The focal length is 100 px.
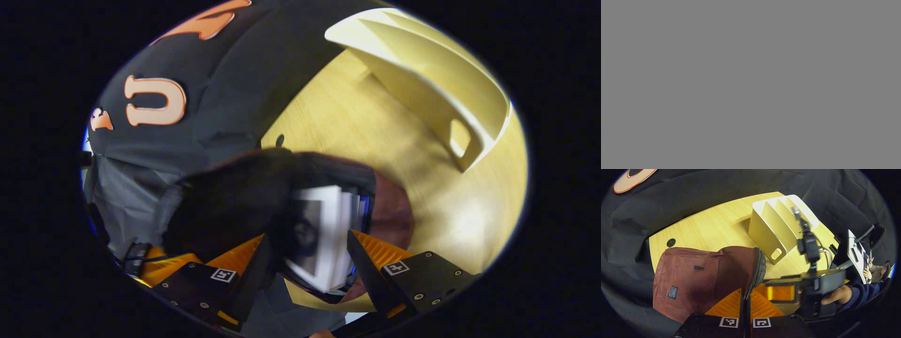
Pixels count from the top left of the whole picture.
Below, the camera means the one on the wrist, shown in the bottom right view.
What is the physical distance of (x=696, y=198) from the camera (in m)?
0.40

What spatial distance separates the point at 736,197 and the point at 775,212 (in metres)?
0.38

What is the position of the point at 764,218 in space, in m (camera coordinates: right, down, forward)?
(0.071, -0.193, 0.476)

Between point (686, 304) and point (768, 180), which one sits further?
point (768, 180)

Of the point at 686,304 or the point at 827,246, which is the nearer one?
the point at 686,304

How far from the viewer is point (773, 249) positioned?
0.40 m

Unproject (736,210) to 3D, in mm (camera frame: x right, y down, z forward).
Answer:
(-87, -315, 598)

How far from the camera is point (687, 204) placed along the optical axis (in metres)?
0.40

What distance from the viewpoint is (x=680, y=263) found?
0.30m

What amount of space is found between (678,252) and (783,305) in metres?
0.49

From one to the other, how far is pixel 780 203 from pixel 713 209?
0.41m

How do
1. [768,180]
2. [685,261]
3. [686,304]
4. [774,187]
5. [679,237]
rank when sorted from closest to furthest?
1. [686,304]
2. [685,261]
3. [679,237]
4. [768,180]
5. [774,187]

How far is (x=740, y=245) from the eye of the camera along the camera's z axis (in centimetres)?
48.2

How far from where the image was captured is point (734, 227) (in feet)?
1.74

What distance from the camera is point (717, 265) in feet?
1.10

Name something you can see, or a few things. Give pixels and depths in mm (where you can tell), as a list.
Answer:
- wooden table [717, 225]: 516 mm
- white bookshelf [775, 228]: 457 mm
- maroon schoolbag [689, 282]: 279 mm
- seated person [877, 270]

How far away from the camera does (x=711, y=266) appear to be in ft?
1.08

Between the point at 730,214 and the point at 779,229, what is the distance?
0.32 metres
